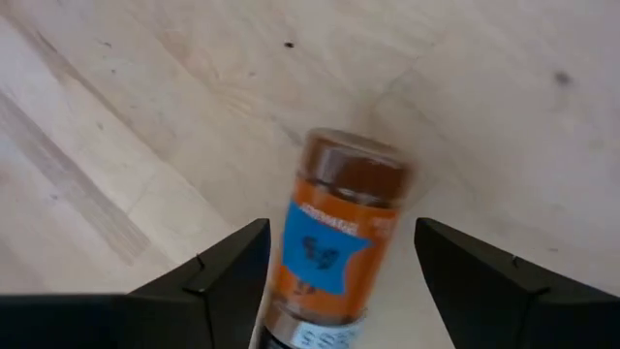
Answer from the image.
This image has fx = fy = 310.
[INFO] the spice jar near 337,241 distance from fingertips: 0.5 cm
